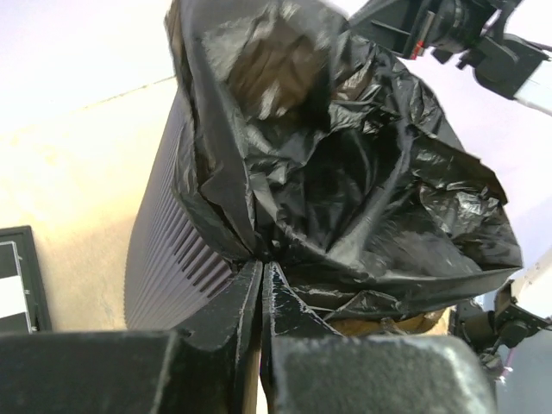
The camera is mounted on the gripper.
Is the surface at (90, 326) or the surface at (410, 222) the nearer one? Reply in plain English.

That's the surface at (410, 222).

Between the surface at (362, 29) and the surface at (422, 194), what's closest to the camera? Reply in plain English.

The surface at (422, 194) is closer.

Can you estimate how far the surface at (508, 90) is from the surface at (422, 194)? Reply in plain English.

roughly 11.0 in

